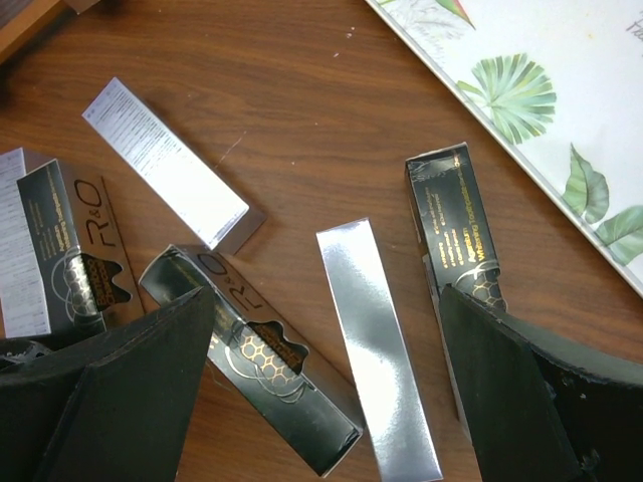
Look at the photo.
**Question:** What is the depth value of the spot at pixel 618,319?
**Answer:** 0.266 meters

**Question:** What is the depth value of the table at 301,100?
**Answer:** 0.328 meters

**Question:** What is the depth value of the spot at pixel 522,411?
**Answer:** 0.087 meters

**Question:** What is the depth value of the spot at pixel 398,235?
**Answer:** 0.301 meters

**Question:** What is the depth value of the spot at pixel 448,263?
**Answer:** 0.246 meters

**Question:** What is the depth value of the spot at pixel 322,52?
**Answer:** 0.330 meters

